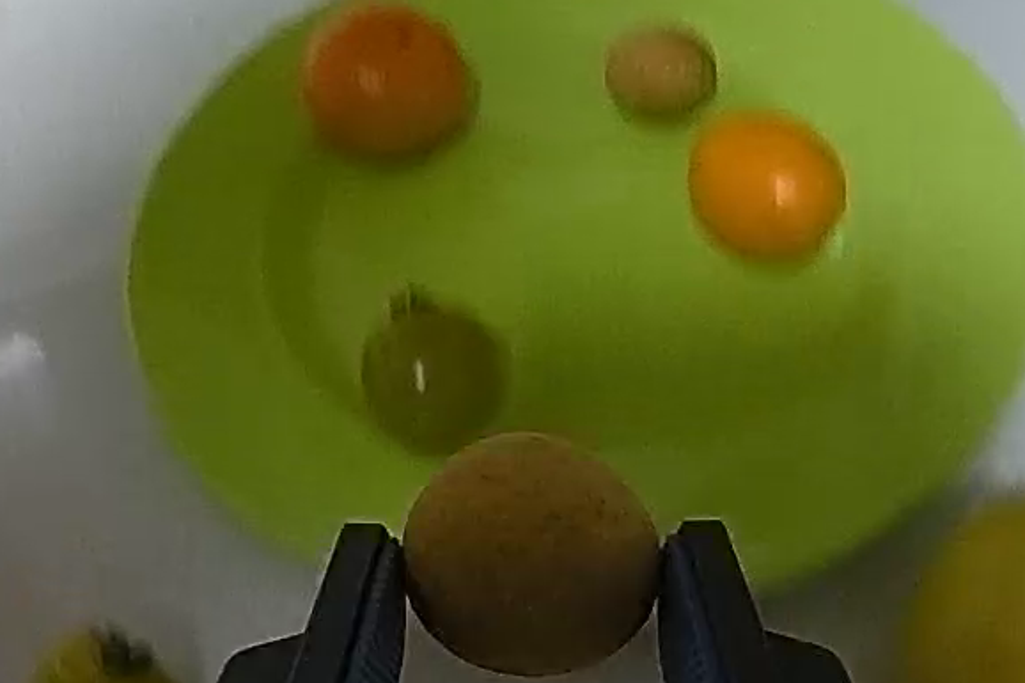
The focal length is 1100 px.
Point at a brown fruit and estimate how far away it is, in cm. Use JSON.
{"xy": [529, 556], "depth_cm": 11.2}
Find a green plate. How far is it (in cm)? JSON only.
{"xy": [795, 403], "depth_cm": 22.2}
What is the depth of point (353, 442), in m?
0.221
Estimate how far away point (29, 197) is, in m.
0.303
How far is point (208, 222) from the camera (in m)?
0.264
